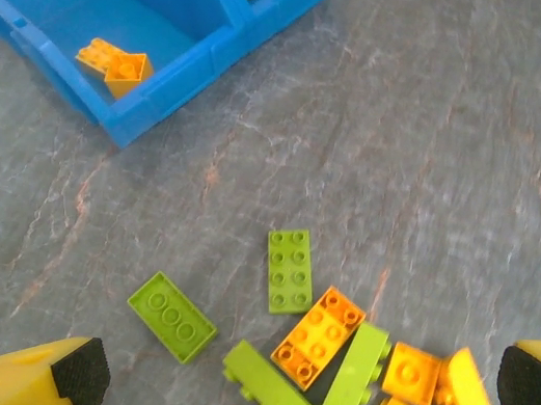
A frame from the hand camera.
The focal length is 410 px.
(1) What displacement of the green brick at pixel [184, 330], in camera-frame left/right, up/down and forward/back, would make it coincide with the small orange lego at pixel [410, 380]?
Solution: right: 15.5 cm, down: 2.7 cm, back: 1.9 cm
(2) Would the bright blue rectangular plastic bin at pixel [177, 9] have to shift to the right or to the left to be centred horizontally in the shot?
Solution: right
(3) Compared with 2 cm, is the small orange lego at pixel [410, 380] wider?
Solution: yes
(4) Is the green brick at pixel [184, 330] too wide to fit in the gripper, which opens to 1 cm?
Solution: yes
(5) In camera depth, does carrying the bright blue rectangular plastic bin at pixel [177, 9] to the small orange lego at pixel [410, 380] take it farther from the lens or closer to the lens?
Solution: closer
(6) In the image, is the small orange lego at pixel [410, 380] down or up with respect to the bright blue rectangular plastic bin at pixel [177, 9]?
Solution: down
